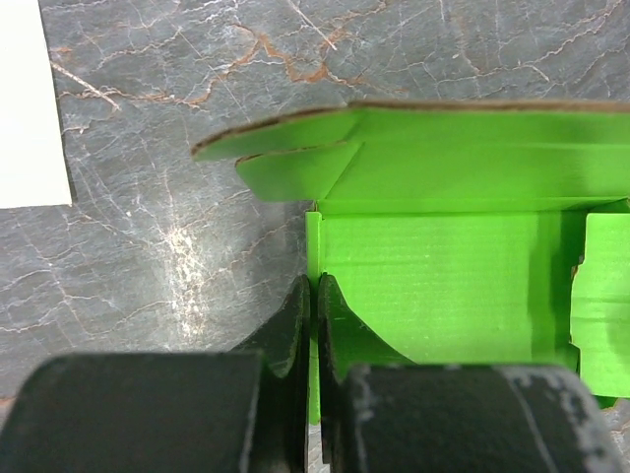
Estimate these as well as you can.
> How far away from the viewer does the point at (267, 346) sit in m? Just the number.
0.084
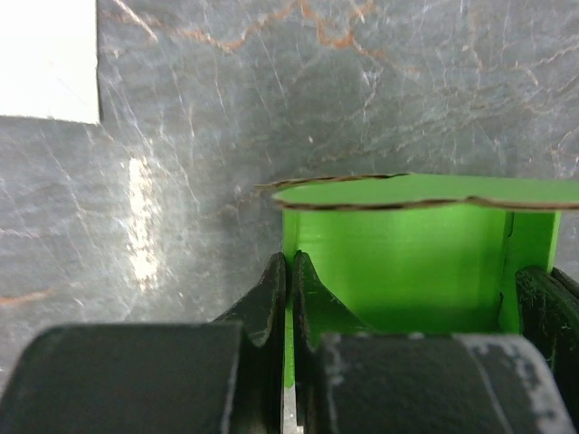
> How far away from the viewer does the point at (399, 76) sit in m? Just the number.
0.163
